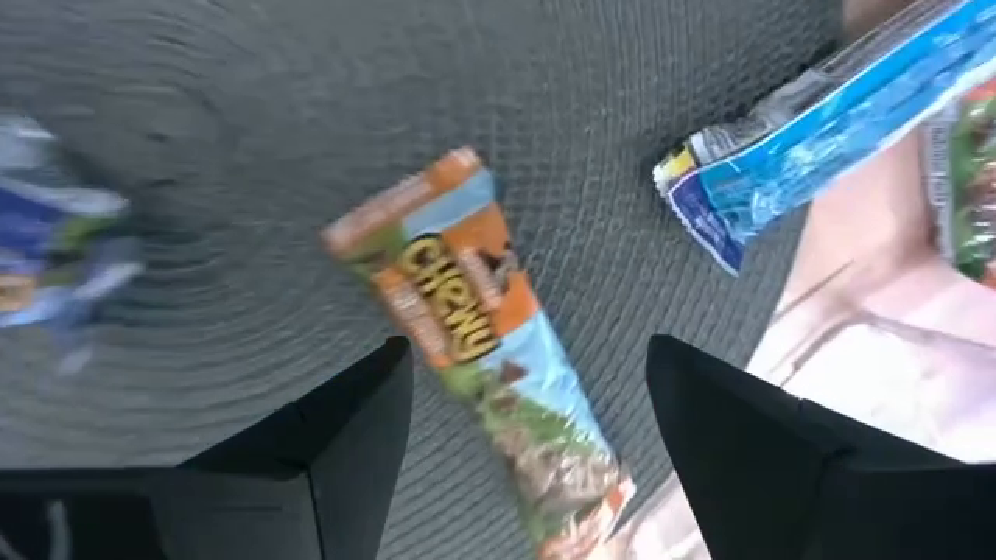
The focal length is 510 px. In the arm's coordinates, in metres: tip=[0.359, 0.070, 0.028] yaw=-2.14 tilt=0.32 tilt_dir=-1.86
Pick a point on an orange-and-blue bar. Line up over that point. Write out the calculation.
Orange-and-blue bar: at (473, 336)
Spot straight below the gripper: (510, 330)
Offset right in the picture ≈ -0.009 m
Offset up in the picture ≈ 0.000 m
Picture right, in the arm's axes = (cos(yaw), sin(yaw)) = (cos(-2.14), sin(-2.14)) = (-0.539, -0.842)
Picture up, in the arm's axes = (-sin(yaw), cos(yaw)) = (0.842, -0.539)
Move = offset right × picture right + offset up × picture up = -0.009 × (-0.539, -0.842) + 0.000 × (0.842, -0.539) = (0.005, 0.008) m
Target = tip + move = (0.359, 0.070) + (0.005, 0.008) = (0.364, 0.078) m
Length of the move = √(0.005² + 0.008²) = 0.009 m
Lined up before the move (within 0.02 m)? 0.009 < 0.02, so yes
